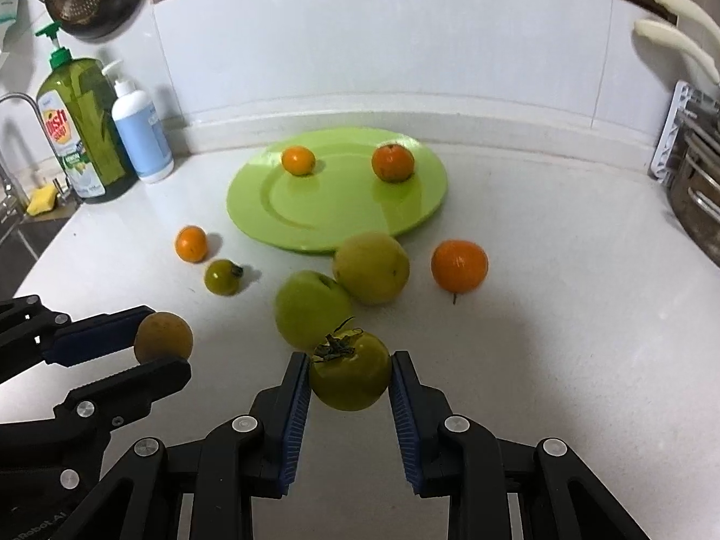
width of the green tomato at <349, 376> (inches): 1.1
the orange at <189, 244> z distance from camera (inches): 10.5
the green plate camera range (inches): 12.1
